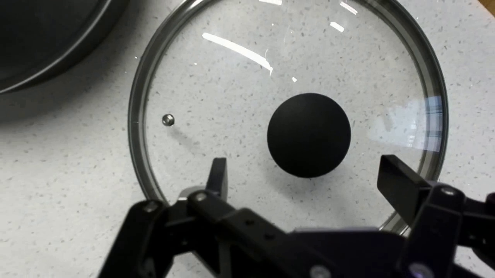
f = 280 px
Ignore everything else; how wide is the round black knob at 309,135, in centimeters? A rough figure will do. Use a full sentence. The physical width of the round black knob at 309,135 comes out to 6 cm.
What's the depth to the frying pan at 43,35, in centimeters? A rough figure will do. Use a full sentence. Measured from the camera, the frying pan at 43,35 is 23 cm away.
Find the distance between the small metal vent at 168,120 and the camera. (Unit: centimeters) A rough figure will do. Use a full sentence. In this image, the depth of the small metal vent at 168,120 is roughly 23 cm.
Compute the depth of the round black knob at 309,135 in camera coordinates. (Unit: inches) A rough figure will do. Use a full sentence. Along the camera's viewing axis, the round black knob at 309,135 is 7 in out.
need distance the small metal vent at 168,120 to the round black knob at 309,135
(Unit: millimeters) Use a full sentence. The round black knob at 309,135 lies at a distance from the small metal vent at 168,120 of about 115 mm.
